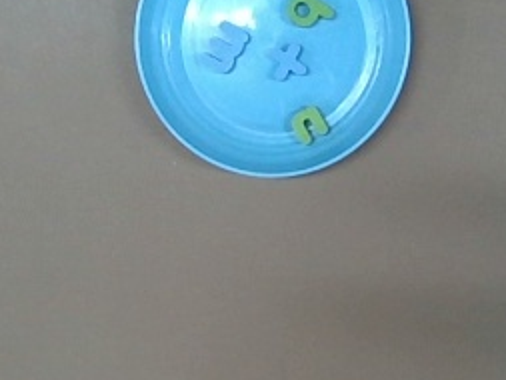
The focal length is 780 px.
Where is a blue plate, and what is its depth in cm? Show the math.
Position in the image: (273, 37)
Edge pixels: (133, 37), (411, 37)
Span in the image = 411 − 133 = 278 px
Actual span ≈ 20.1 cm
Depth = focal length × actual span ÷ span in the image = 780 × 20.1 ÷ 278 = 56.4 cm
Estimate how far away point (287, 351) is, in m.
0.625
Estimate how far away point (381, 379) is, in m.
0.628
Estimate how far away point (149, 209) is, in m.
0.607
